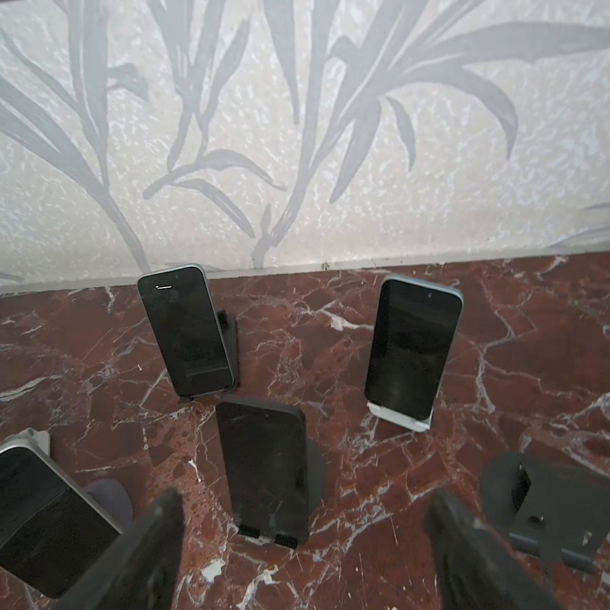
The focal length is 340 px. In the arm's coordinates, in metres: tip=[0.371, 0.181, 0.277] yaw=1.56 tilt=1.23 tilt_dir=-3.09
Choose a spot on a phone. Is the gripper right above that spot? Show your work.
Phone: at (263, 470)
Where the gripper would land: (350, 603)
Offset right in the picture: about -0.058 m
Offset up in the picture: about 0.073 m
Picture right, in the arm's axes = (cos(yaw), sin(yaw)) = (cos(1.56), sin(1.56)) = (0.011, 1.000)
Picture up, in the arm's axes = (-sin(yaw), cos(yaw)) = (-1.000, 0.011)
Move = offset right * picture right + offset up * picture up = -0.058 * (0.011, 1.000) + 0.073 * (-1.000, 0.011) = (-0.074, -0.057) m
New position = tip + move = (0.371, 0.181) + (-0.074, -0.057) = (0.297, 0.124) m
Distance to move = sqrt((-0.074)^2 + (-0.057)^2) = 0.093 m
Lined up (within 0.02 m)? 0.093 >= 0.02, so no
